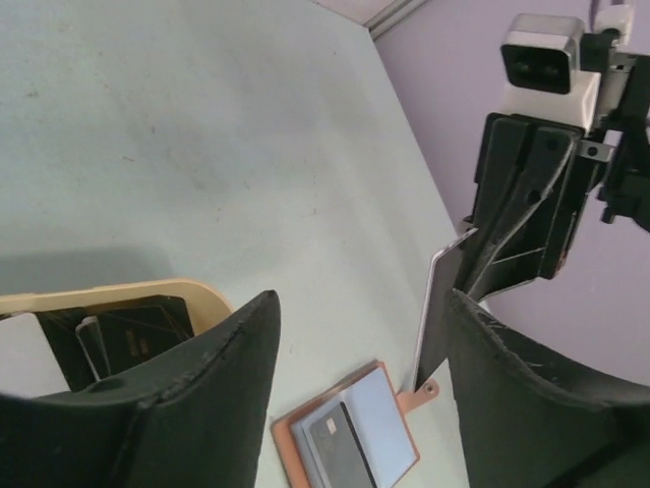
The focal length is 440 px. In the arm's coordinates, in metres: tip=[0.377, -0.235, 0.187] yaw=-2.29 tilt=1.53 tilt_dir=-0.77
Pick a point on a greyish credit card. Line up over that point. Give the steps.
Greyish credit card: pixel (340, 468)
Where the gripper would land: (104, 398)
Error right in the picture ≈ 0.186 m
Error up in the picture ≈ -0.013 m
Picture right, in the arm's axes = (cos(yaw), sin(yaw)) = (cos(-2.29), sin(-2.29)) = (-0.659, -0.752)
Picture up, in the arm's axes = (-sin(yaw), cos(yaw)) = (0.752, -0.659)
Move = error right × picture right + error up × picture up = 0.186 × (-0.659, -0.752) + (-0.013) × (0.752, -0.659) = (-0.132, -0.131) m
New position = tip + move = (0.377, -0.235) + (-0.132, -0.131) = (0.245, -0.366) m
Distance to move = √((-0.132)² + (-0.131)²) = 0.186 m
Lined up to begin with (within 0.02 m)? 0.186 ≥ 0.02, so no
